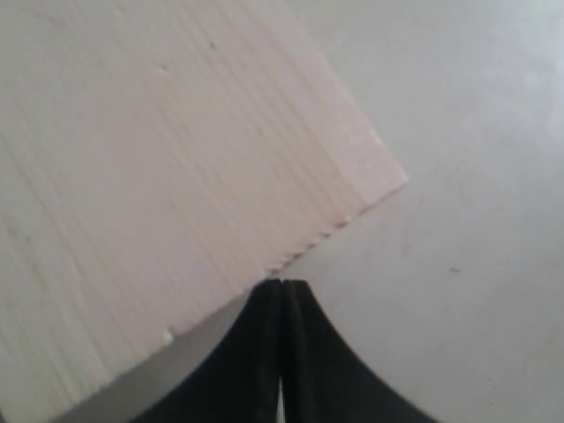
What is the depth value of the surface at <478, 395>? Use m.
roughly 0.165 m
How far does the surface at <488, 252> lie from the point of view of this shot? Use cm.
roughly 17.9 cm
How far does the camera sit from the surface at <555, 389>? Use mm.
roughly 171 mm
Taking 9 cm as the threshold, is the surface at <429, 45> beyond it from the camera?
yes
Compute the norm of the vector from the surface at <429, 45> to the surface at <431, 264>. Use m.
roughly 0.095 m
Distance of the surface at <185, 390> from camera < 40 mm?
no
